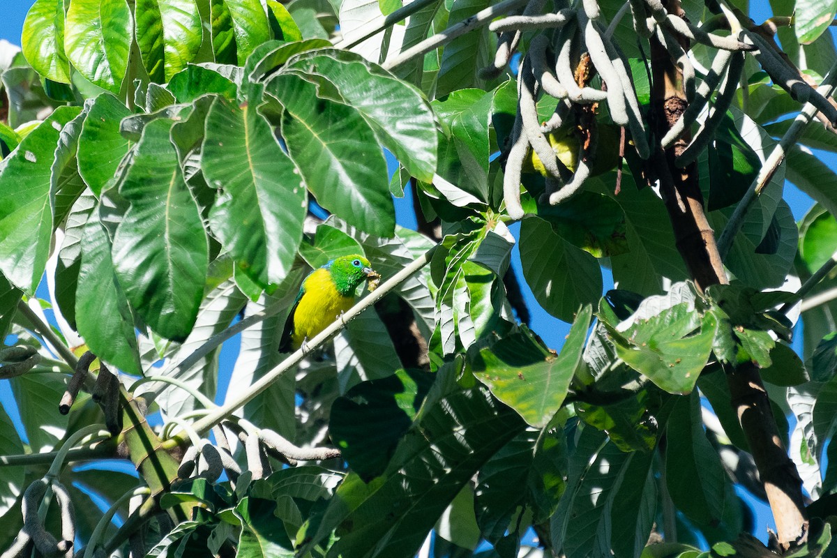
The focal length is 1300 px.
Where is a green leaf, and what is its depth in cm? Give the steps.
Pixel: (160, 238)
Opposite edges: (151, 122), (168, 338)
Size in the image = √((168 - 151)² + (338 - 122)²) = 217 px
True size ≈ 19.1 cm
Depth = focal length · true size / size in the image = 1300 · 19.1 / 217 = 114.4 cm
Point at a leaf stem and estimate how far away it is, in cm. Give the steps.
Pixel: (300, 353)
Opposite edges: (164, 448), (435, 247)
Size in the image = √((435 - 164)² + (448 - 247)²) = 337 px
True size ≈ 40.5 cm
Depth = focal length · true size / size in the image = 1300 · 40.5 / 337 = 156.2 cm
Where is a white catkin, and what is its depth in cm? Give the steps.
Pixel: (628, 97)
Opposite edges: (595, 21), (647, 157)
Size in the image = √((647 - 595)² + (157 - 21)²) = 146 px
True size ≈ 14.9 cm
Depth = focal length · true size / size in the image = 1300 · 14.9 / 146 = 132.7 cm
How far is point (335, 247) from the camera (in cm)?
173.5
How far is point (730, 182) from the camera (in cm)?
152.8
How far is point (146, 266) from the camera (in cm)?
114.7
